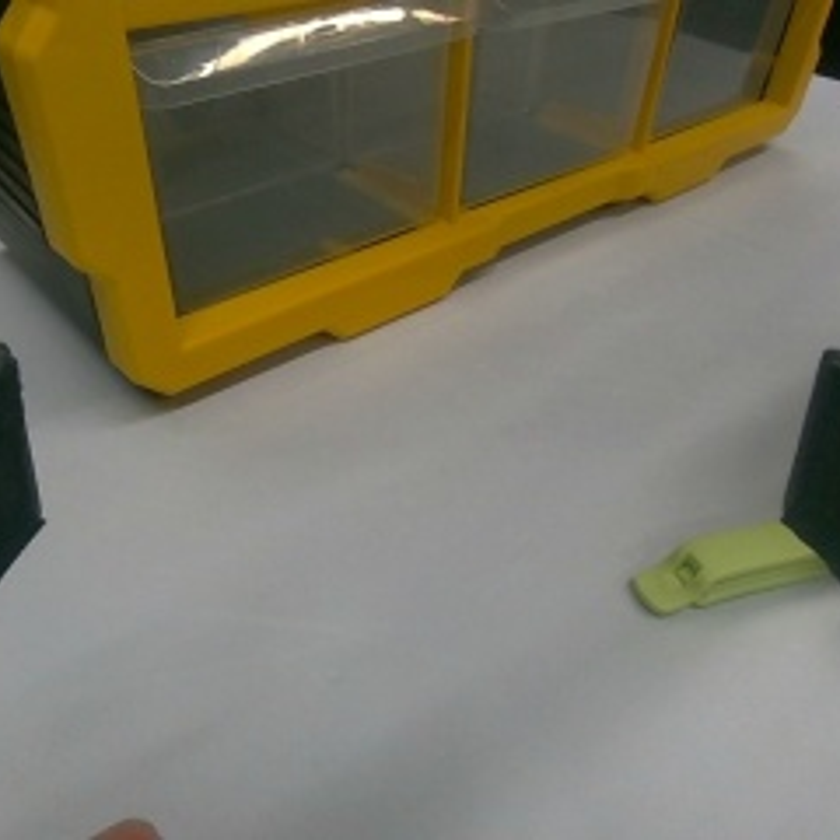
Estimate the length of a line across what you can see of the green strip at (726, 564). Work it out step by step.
Actual size: about 1.6 cm
Edges: (718, 532), (734, 596)
Size in the image = sqrt((734 - 718)^2 + (596 - 532)^2) = 66 px
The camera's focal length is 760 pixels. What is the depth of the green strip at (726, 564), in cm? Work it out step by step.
Distance from the camera = focal length * actual size / size in the image = 760 * 1.6 / 66 = 18.4 cm
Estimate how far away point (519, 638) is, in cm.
17.8
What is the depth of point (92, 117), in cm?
17.7
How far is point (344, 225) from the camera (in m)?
0.261
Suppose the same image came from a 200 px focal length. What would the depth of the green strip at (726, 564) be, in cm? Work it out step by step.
Distance from the camera = focal length * actual size / size in the image = 200 * 1.6 / 66 = 4.8 cm
